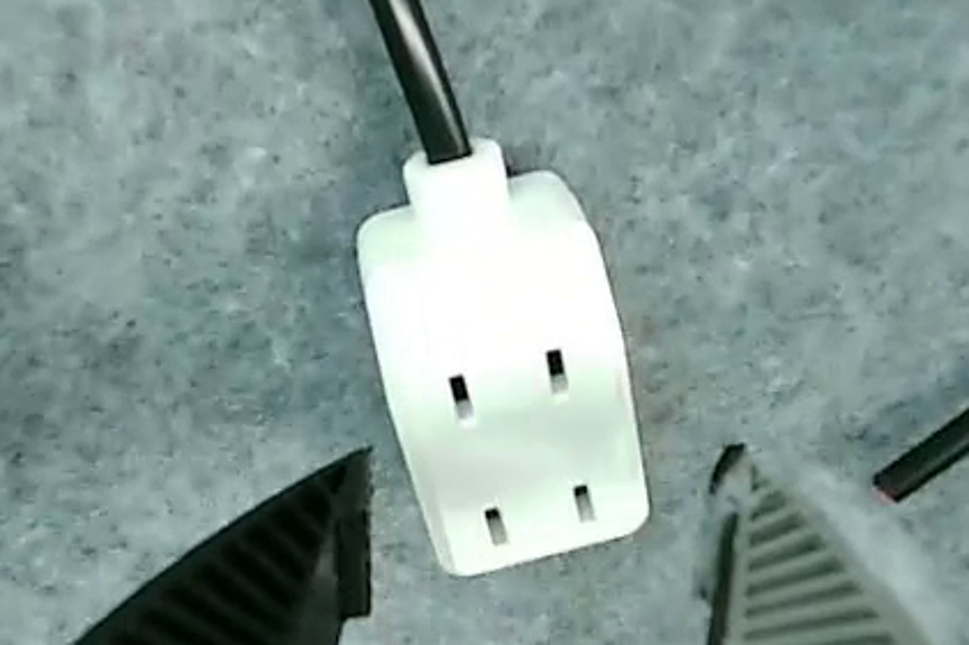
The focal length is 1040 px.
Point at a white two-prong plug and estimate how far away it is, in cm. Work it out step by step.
Pixel: (496, 325)
Edges: (382, 381), (618, 322)
Span in the image = √((618 - 382)² + (381 - 322)²) = 243 px
Actual span ≈ 2.9 cm
Distance = focal length · actual span / span in the image = 1040 · 2.9 / 243 = 12.4 cm
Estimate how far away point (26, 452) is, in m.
0.15
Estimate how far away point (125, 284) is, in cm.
13.6
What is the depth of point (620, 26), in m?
0.12
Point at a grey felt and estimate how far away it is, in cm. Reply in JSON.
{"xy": [44, 118], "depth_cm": 12.4}
